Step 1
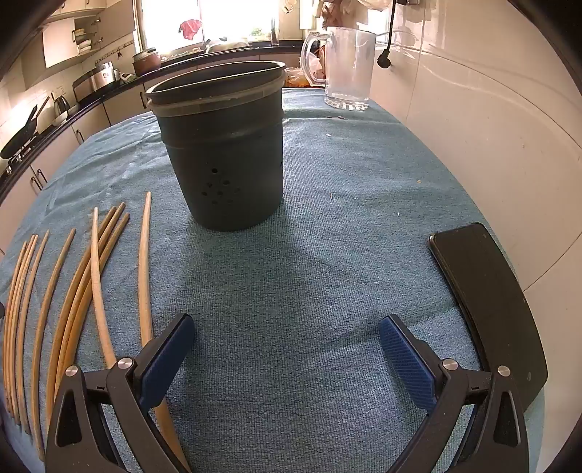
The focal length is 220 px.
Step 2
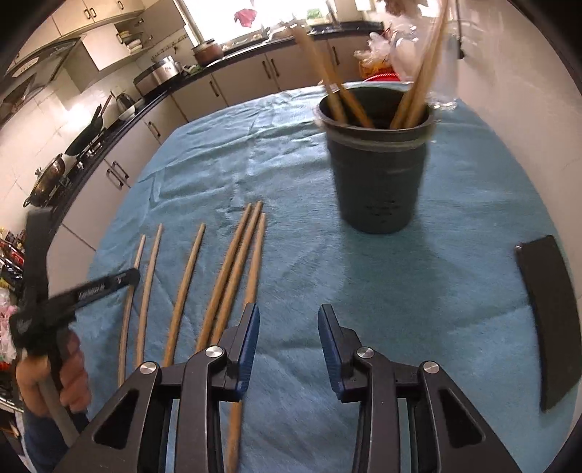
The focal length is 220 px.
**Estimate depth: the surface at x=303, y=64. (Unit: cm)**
96.5

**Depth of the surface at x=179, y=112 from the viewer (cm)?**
124.8

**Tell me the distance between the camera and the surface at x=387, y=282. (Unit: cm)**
15.5

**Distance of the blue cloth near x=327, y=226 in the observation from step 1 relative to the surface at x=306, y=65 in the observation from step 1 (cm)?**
33.4

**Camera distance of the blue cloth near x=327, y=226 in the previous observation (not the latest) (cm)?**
15.3

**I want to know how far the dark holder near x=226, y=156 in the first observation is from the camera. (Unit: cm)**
10.4

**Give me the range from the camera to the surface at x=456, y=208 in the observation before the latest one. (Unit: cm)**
16.8

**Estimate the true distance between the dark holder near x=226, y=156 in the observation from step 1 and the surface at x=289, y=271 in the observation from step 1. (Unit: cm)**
7.4

